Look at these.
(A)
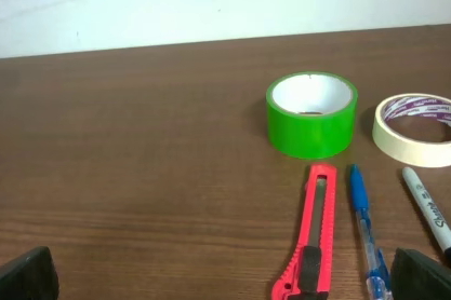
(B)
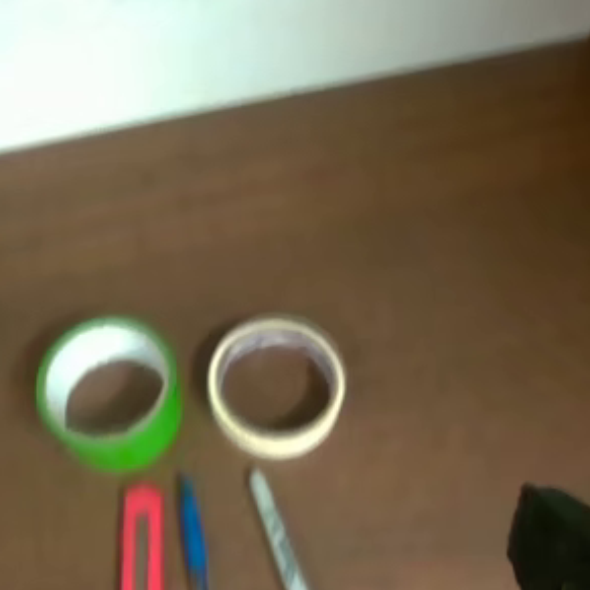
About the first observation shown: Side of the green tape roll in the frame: right.
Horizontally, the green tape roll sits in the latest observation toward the left.
